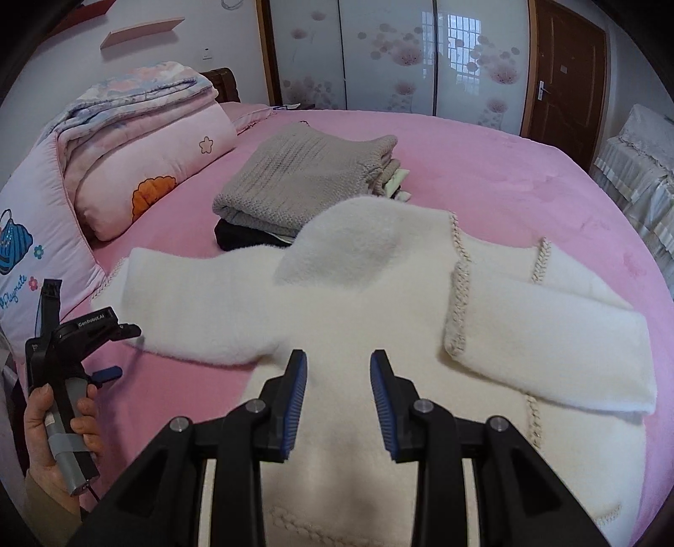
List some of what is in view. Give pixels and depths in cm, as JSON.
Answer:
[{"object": "pink bed", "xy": [527, 177], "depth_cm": 56.2}, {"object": "folded quilt", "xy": [139, 139], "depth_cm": 46.0}, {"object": "white fluffy cardigan", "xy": [379, 337], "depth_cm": 25.4}, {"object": "black garment", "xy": [240, 236], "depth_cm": 37.9}]

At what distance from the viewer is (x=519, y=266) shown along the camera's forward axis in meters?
0.308

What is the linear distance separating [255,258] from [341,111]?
1.234 metres

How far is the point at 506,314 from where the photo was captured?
0.257 metres

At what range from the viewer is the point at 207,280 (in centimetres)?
32.4

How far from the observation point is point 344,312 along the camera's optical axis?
10.81 inches

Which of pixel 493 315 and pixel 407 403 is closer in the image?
pixel 407 403

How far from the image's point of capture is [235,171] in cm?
64.6

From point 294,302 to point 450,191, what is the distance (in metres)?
0.417

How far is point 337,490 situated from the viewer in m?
0.161

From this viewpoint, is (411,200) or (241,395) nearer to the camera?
(241,395)

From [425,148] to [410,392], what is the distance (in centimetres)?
79.4

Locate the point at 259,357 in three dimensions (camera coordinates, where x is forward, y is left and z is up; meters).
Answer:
(0.253, 0.081, -0.070)

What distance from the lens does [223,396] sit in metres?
0.233

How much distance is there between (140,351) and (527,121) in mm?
2369

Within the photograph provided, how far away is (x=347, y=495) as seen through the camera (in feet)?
0.518

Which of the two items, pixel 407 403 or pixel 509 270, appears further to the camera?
pixel 509 270

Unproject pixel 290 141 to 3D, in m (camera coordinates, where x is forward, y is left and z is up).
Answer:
(0.429, 0.091, 0.284)
